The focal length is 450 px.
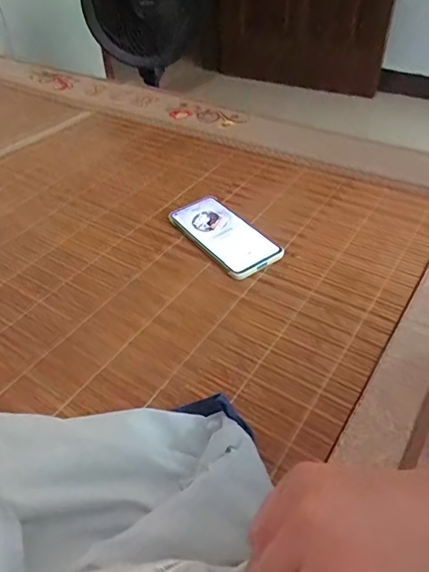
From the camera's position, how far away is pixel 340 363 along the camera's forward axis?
42.7 centimetres

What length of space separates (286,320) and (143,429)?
19.1 centimetres

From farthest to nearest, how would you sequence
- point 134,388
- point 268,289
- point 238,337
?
point 268,289, point 238,337, point 134,388

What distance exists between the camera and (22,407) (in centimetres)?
40.8

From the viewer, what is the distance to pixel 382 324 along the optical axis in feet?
1.514

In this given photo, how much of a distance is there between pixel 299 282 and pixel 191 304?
4.92 inches

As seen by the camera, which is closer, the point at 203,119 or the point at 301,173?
the point at 301,173

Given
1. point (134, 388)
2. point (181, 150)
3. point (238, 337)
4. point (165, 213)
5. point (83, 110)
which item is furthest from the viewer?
point (83, 110)

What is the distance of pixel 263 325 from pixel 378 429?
15.0 centimetres

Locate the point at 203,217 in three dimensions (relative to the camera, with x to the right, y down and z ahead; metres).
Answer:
(-0.015, -0.090, 0.599)

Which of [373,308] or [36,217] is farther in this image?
[36,217]

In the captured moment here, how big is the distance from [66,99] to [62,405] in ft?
2.448

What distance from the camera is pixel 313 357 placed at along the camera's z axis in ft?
1.426

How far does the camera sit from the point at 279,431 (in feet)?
1.247

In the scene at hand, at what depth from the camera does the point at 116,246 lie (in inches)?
22.89

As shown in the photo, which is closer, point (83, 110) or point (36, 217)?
point (36, 217)

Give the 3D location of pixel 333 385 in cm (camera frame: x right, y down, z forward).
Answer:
(10.8, 9.1, 41.0)

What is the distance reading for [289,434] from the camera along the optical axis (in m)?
0.378

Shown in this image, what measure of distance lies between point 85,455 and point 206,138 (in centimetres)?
60.0

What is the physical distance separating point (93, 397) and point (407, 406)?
0.913 feet

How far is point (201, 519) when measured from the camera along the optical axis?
290 mm

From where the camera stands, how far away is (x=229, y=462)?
0.318 metres

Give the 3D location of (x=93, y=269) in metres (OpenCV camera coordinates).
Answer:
(-0.147, -0.021, 0.548)
